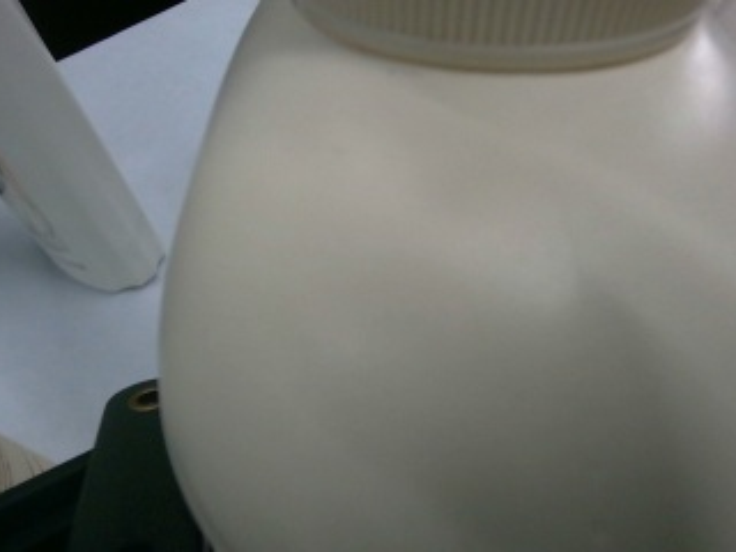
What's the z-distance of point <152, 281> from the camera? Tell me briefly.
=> Estimated at 0.312 meters.
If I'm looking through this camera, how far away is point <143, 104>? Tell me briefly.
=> Estimated at 0.420 meters.
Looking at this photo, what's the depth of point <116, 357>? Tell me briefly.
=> 0.282 meters from the camera.
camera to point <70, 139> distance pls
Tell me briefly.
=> Roughly 0.233 meters from the viewpoint.
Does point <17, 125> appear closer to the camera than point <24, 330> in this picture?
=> Yes
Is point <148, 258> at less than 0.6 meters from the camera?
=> Yes
